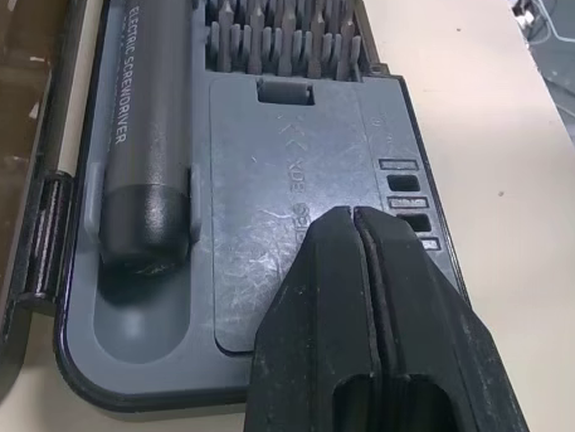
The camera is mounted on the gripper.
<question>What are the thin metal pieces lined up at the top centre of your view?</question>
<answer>screwdriver bits</answer>
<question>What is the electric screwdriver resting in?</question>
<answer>a grey slot in the case</answer>
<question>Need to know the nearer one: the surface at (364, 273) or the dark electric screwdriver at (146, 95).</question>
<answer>the surface at (364, 273)</answer>
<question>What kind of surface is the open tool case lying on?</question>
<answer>a cream-coloured tabletop</answer>
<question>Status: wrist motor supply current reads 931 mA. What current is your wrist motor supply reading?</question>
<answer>My wrist motor supply current reads 931 mA.</answer>
